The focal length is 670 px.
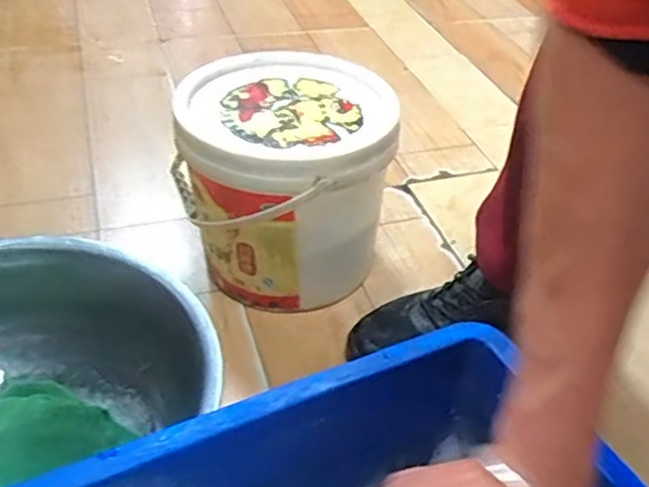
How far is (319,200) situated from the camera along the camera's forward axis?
26.75 inches

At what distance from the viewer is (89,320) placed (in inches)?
28.10

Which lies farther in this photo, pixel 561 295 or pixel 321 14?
pixel 321 14

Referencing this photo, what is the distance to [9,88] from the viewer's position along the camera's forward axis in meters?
1.22

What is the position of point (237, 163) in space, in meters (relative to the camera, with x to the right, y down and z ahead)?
(-0.083, -0.079, 0.674)

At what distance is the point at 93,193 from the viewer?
0.98m

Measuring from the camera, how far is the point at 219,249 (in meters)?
0.76

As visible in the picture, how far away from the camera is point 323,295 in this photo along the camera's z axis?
0.80 meters

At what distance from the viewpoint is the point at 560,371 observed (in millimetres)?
284

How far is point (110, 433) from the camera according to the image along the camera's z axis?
25.01 inches

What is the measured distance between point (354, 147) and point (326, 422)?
0.33 meters

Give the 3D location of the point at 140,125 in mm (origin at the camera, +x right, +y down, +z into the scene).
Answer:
(-298, -194, 1141)

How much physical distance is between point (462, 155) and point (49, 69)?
2.504 feet

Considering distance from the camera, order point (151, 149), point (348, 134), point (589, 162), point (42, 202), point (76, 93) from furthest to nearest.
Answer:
1. point (76, 93)
2. point (151, 149)
3. point (42, 202)
4. point (348, 134)
5. point (589, 162)

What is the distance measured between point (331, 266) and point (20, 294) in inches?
12.55

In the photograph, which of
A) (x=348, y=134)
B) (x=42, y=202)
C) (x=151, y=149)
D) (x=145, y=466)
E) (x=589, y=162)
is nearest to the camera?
(x=589, y=162)

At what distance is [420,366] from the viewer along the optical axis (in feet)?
1.47

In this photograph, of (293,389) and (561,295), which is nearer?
(561,295)

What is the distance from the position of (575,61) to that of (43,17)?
1.48 m

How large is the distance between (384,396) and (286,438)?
7.1cm

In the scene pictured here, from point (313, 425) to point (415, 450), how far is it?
11.9 cm

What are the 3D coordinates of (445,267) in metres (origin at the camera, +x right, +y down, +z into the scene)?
(0.163, 0.032, 0.880)

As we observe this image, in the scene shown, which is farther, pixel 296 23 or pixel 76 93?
pixel 296 23
